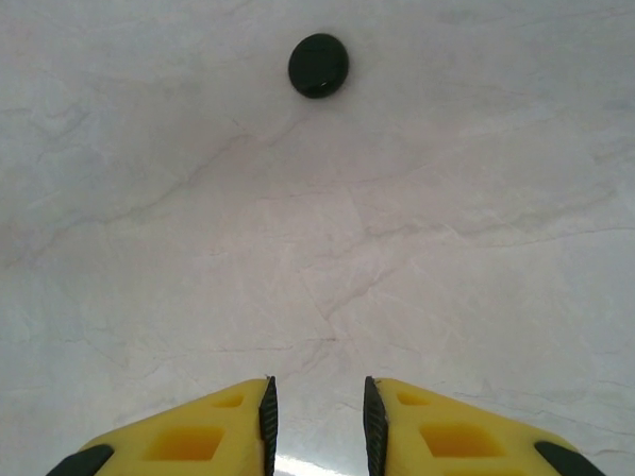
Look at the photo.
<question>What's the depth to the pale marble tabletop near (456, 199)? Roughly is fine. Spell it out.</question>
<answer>Eleven inches</answer>
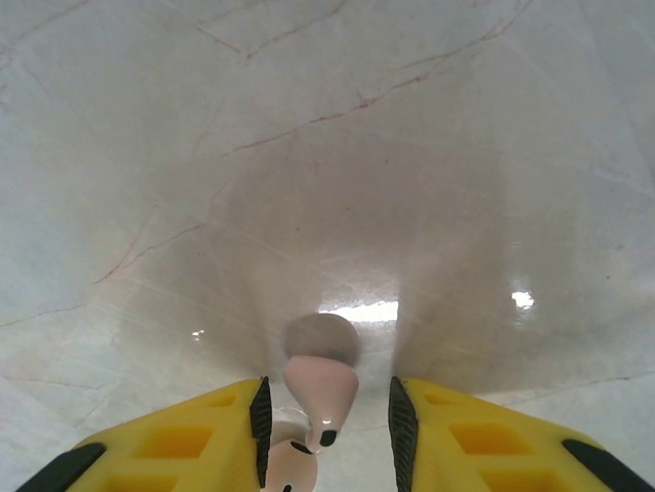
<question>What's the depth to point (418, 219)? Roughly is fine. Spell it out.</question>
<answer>Three inches</answer>
